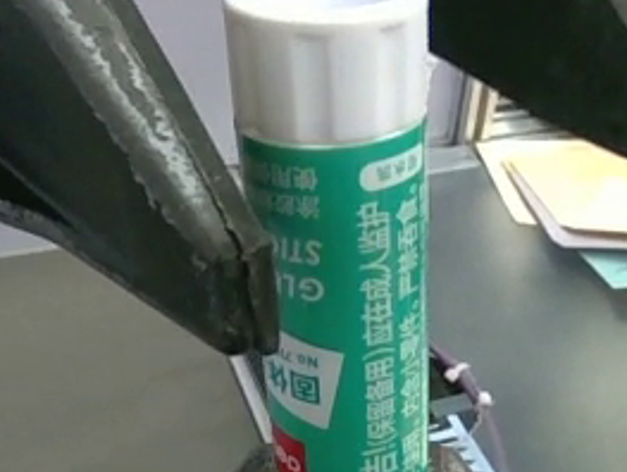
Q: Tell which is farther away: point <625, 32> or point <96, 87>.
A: point <625, 32>
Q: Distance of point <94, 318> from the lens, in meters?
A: 0.681
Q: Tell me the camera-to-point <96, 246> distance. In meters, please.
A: 0.089
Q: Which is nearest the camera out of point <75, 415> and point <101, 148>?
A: point <101, 148>
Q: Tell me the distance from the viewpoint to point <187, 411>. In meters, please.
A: 0.608
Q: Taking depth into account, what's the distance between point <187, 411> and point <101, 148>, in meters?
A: 0.547
